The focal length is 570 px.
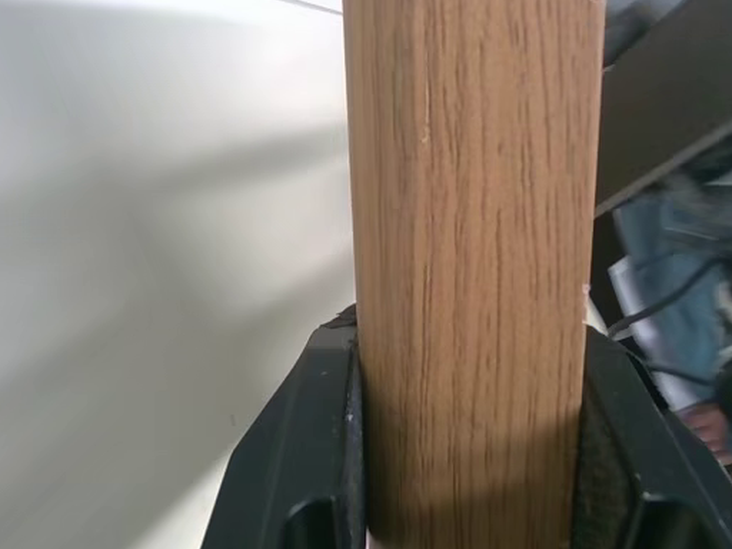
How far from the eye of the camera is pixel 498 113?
62 millimetres

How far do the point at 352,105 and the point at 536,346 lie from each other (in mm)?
38

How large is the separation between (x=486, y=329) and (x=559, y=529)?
0.029 m

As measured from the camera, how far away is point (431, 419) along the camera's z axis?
0.217ft

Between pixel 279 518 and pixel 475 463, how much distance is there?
0.078ft

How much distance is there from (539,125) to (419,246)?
19 millimetres

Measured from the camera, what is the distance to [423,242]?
0.209ft

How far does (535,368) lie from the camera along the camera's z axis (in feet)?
0.214

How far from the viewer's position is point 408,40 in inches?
2.44

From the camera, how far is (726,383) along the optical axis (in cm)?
34.4

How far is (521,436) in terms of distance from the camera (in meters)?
0.066

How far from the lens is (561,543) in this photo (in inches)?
2.75

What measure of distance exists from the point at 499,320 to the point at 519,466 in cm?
1.8

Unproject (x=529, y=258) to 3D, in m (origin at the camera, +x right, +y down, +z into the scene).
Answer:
(0.019, -0.002, 0.064)

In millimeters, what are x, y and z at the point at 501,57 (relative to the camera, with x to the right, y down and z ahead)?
(15, -24, 62)

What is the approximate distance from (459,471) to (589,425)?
0.017m

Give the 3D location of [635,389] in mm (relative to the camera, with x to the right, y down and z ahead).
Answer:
(34, 14, 68)

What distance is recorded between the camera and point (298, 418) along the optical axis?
68 mm
